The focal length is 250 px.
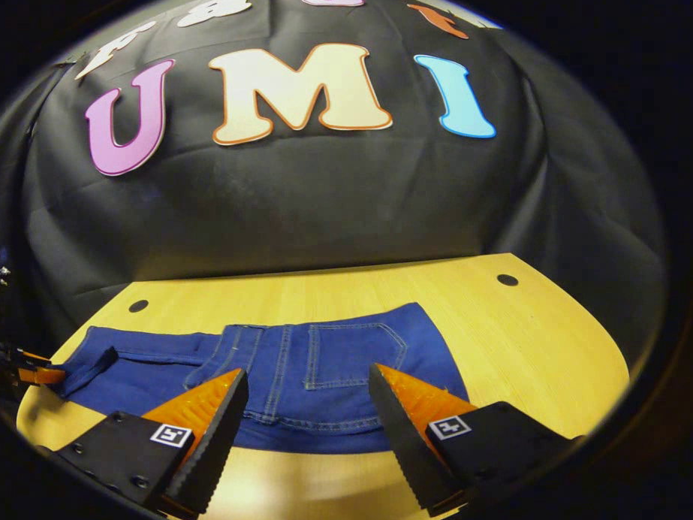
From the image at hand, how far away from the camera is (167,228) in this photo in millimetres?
424

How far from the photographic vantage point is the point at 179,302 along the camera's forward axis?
420 millimetres

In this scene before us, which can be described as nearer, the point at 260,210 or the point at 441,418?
the point at 441,418

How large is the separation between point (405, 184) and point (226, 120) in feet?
1.294

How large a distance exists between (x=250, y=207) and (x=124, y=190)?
1.074 feet

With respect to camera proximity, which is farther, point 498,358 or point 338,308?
point 338,308

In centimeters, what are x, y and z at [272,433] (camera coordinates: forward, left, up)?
(17.5, 6.6, -20.1)

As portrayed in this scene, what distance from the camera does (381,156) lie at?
17.55 inches

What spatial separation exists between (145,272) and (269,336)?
448mm

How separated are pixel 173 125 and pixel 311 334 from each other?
52.9cm

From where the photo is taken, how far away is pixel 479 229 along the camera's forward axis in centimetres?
56.6

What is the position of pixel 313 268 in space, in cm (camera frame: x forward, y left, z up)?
(54.8, 7.6, -2.3)

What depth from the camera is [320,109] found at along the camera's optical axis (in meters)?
0.383

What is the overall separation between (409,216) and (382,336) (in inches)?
12.42

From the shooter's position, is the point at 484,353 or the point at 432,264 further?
the point at 432,264

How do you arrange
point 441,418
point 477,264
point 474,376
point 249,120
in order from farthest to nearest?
point 477,264
point 249,120
point 474,376
point 441,418

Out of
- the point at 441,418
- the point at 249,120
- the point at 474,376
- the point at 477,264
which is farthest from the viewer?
the point at 477,264

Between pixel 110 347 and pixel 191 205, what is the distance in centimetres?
36.6

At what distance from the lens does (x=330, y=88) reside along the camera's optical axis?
0.366 meters

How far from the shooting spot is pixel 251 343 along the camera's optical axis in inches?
12.02

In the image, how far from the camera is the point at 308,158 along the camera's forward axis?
423mm

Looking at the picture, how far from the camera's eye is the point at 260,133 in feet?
1.243

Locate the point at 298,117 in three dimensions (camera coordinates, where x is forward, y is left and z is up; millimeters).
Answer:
(381, 79, 314)
